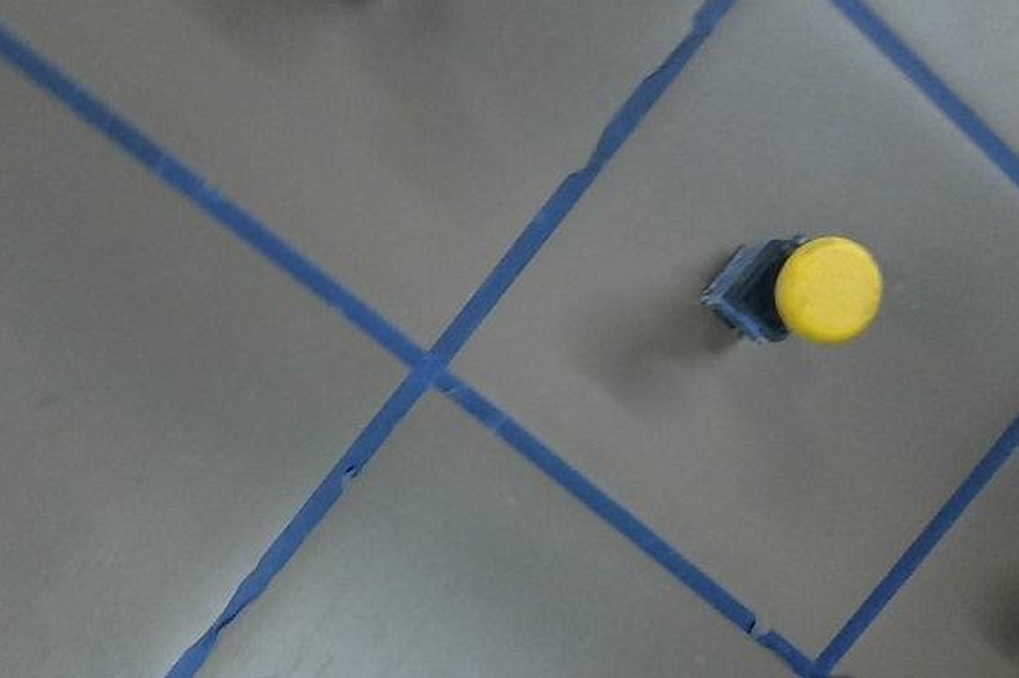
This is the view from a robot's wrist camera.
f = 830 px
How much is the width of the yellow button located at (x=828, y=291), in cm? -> 3.7 cm
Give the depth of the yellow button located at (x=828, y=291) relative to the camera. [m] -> 0.297 m
